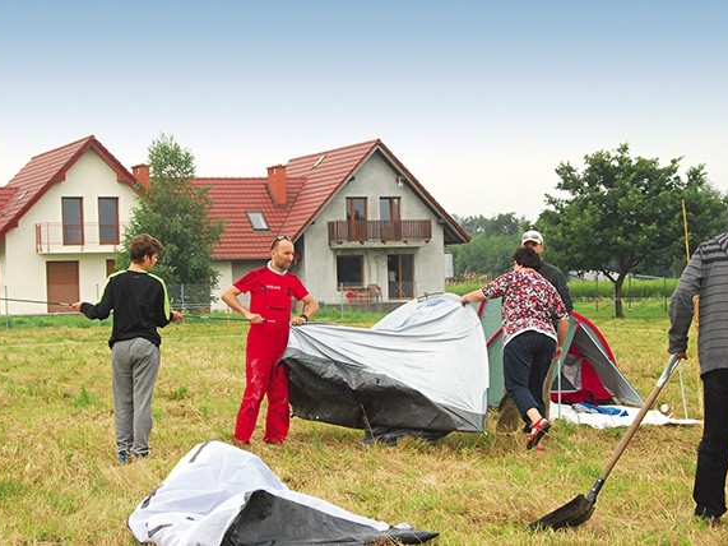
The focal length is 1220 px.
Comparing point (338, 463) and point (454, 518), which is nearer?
point (454, 518)

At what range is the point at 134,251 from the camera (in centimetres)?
972

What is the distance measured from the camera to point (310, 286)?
153 feet

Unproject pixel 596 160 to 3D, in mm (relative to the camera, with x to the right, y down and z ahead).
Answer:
(7690, -3740, 40476)

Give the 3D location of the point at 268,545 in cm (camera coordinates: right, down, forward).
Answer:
(-49, 139, 623)

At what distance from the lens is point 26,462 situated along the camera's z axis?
9.19 metres

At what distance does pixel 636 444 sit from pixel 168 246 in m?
29.4

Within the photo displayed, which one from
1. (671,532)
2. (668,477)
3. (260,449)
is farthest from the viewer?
(260,449)

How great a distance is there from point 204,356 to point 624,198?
73.7 feet

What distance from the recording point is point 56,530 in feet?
22.7

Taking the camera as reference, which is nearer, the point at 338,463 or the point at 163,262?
the point at 338,463

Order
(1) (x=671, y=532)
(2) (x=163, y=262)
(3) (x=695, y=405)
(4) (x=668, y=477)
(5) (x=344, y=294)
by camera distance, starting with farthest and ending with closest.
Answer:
(5) (x=344, y=294) → (2) (x=163, y=262) → (3) (x=695, y=405) → (4) (x=668, y=477) → (1) (x=671, y=532)

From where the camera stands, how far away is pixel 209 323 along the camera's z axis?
32.7m

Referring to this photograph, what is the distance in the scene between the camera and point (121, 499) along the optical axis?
7686 millimetres

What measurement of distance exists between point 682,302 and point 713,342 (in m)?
0.28

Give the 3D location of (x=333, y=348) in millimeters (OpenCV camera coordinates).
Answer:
(-264, 653, 10498)

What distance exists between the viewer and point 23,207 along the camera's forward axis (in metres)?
42.8

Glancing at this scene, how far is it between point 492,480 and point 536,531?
1.52 m

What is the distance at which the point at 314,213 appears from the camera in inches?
1783

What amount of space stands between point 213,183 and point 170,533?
140ft

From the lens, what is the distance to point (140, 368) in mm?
9563

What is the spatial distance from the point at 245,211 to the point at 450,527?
41.5 metres

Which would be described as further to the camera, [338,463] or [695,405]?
[695,405]
